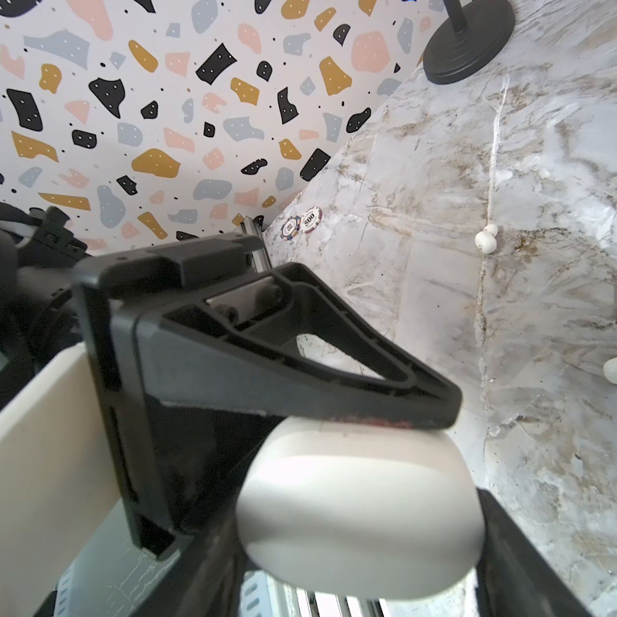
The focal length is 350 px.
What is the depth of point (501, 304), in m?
0.29
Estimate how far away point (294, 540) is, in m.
0.08
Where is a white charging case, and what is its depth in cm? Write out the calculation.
Position in the image: (360, 509)
Edge pixels: (238, 500), (484, 523)
Size in pixels = sqrt((484 - 238)^2 + (523 - 500)^2) = 247 px
Actual size: about 5.8 cm
Distance from the camera = focal length * actual size / size in pixels = 350 * 5.8 / 247 = 8.2 cm
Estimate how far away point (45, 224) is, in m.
0.18
